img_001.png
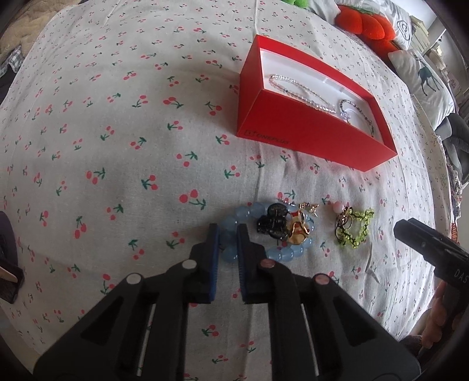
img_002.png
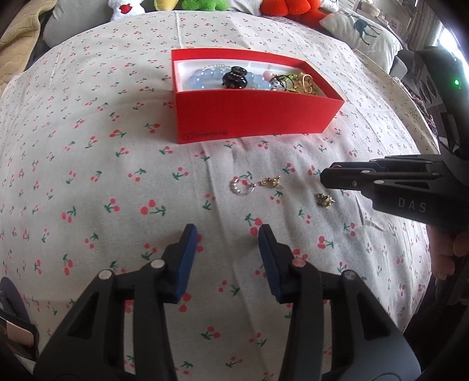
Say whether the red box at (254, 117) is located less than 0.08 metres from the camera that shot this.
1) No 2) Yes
1
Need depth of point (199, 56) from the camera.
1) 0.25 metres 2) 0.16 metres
2
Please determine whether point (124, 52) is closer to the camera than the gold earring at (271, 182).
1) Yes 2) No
2
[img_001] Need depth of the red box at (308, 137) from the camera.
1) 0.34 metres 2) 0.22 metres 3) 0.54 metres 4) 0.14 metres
4
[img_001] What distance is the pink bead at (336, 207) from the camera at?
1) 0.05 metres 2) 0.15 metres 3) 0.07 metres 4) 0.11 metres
2
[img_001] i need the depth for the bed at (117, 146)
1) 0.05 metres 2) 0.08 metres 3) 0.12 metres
3
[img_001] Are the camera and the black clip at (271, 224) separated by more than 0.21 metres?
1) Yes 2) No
2
